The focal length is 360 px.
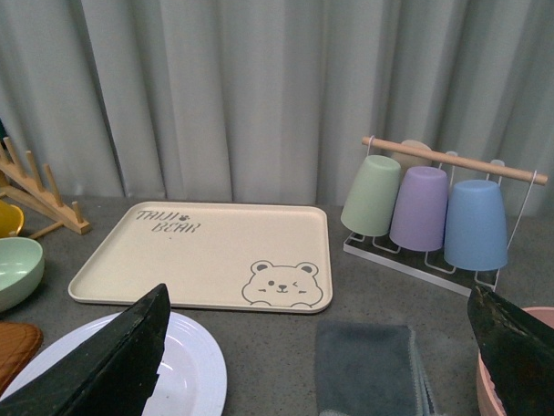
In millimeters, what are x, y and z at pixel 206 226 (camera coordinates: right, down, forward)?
(-134, 36, 693)

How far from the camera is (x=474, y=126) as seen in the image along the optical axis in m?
0.676

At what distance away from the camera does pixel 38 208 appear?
2.409ft

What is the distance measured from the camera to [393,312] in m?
0.498

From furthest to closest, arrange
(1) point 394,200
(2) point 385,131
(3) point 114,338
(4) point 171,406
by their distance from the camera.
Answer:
(2) point 385,131 → (1) point 394,200 → (4) point 171,406 → (3) point 114,338

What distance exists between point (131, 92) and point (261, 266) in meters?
0.395

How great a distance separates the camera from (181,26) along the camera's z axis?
0.596 meters

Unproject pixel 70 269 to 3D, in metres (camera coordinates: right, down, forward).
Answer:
(-0.332, 0.099, 0.584)

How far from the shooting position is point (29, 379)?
1.231 ft

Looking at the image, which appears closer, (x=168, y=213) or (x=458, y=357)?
(x=458, y=357)

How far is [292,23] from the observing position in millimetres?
594

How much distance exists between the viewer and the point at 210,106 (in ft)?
2.186

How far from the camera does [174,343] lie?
1.381 feet

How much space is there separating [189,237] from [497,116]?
60.2 cm

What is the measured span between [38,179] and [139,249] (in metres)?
0.258

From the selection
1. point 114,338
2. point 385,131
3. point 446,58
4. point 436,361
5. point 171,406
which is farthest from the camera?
point 385,131

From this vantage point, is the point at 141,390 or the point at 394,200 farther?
the point at 394,200

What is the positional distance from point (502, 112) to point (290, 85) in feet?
1.286

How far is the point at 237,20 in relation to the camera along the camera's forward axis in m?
0.606

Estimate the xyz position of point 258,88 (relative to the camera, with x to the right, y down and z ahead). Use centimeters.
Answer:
(-3.3, -21.3, 65.3)

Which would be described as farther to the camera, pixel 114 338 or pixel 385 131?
pixel 385 131

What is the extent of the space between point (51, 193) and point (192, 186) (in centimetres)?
26.4

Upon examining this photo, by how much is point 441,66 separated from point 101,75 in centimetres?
59.5
